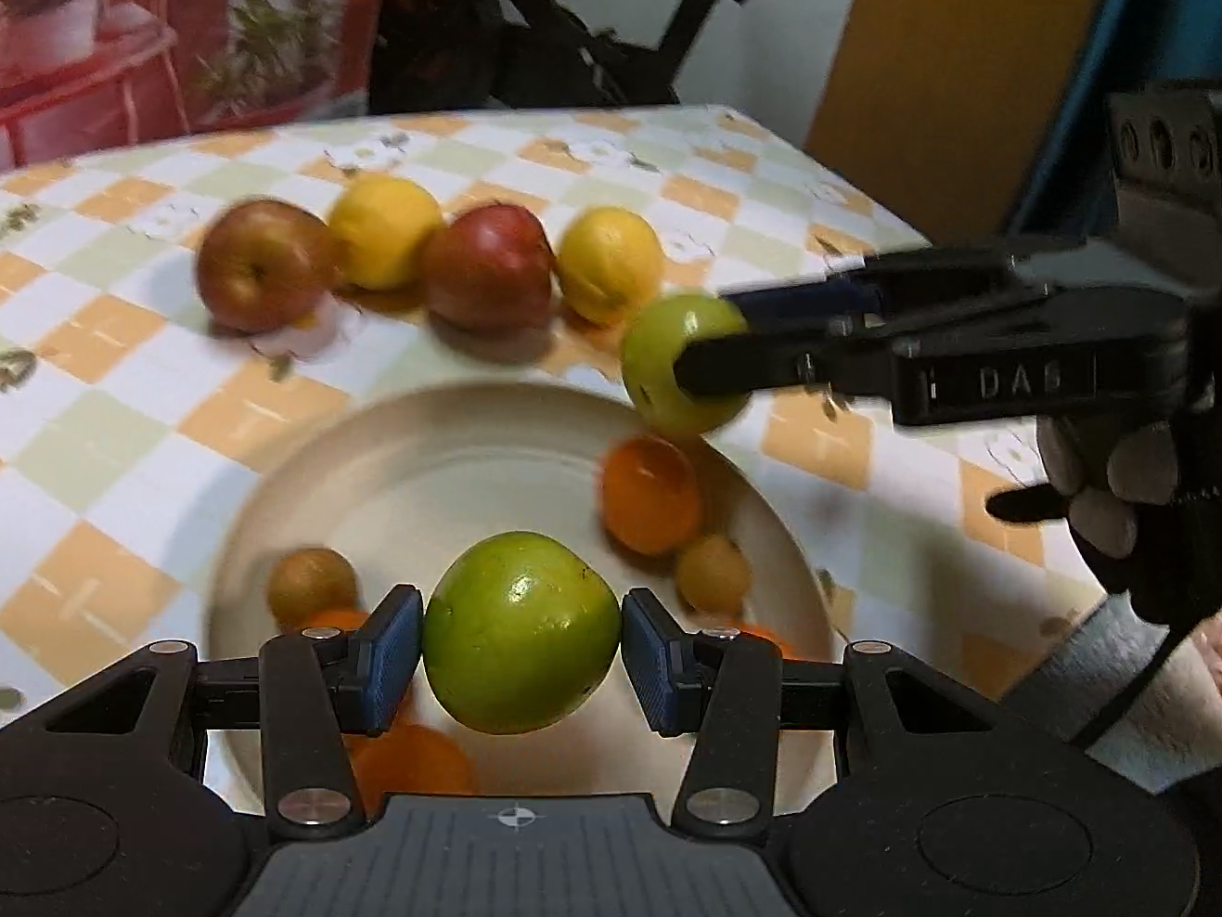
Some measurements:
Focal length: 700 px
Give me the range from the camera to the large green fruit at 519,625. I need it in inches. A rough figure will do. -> I'd estimate 5 in.
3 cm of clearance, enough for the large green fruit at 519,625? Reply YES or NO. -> NO
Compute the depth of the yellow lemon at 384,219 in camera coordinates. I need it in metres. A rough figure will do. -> Looks like 0.31 m.
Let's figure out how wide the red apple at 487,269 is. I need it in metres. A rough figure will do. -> About 0.06 m, judging by the image.
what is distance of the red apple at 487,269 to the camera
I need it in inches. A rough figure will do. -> About 11 in from the camera.
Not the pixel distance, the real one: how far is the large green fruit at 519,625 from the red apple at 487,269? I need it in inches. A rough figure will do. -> Close to 7 in.
